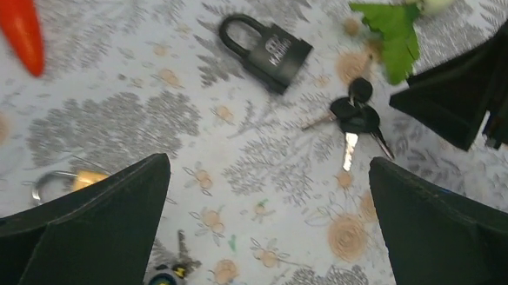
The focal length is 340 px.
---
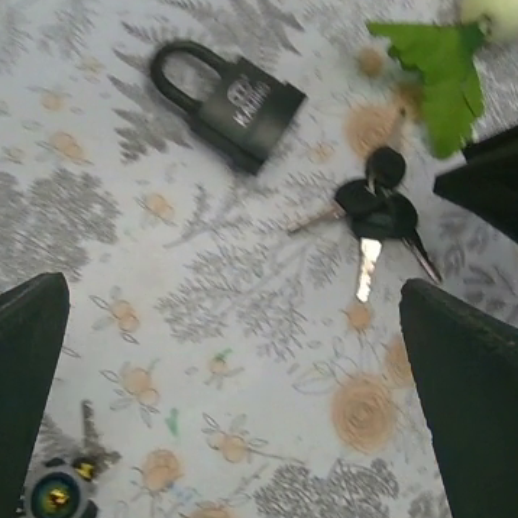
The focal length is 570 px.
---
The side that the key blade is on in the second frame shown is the right.
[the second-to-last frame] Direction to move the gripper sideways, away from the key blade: left.
